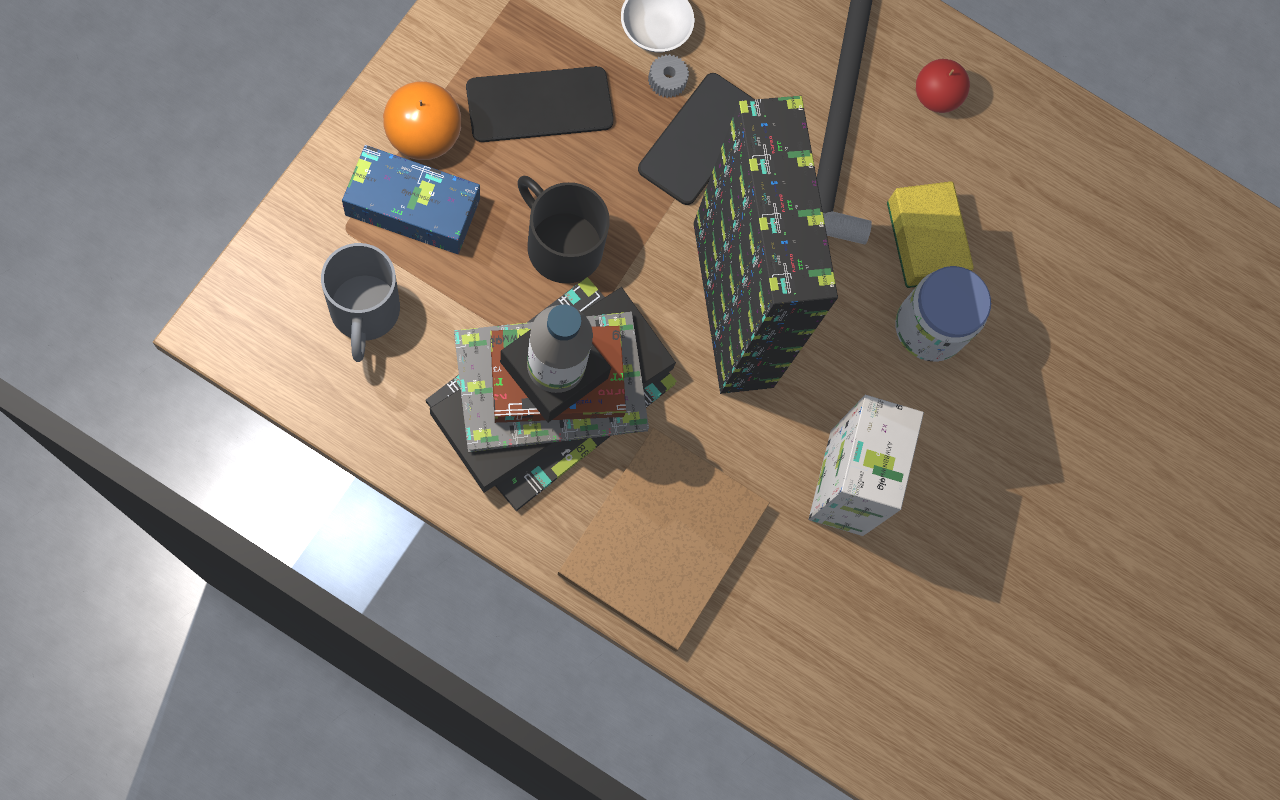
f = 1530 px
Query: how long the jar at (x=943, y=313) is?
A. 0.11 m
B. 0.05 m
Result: A
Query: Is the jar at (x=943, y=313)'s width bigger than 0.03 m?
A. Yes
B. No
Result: A
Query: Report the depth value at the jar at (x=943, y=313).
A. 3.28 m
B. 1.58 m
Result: B
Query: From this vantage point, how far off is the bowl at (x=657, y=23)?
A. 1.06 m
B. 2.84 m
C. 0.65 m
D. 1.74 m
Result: D
